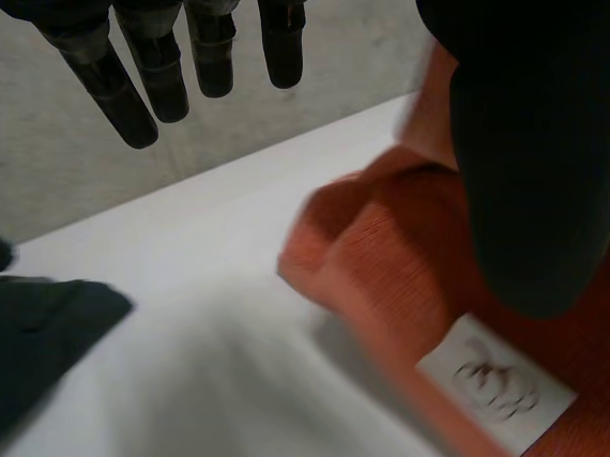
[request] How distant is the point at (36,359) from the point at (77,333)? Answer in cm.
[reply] Around 2.9 cm.
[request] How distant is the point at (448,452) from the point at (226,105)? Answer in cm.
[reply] Around 57.7 cm.
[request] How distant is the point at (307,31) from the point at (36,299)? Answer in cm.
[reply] Around 57.6 cm.
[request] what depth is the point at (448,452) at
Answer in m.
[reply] 0.168 m.
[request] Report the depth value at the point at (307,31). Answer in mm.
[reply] 680 mm, roughly.
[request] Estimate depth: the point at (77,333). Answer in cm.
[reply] Depth: 26.7 cm.
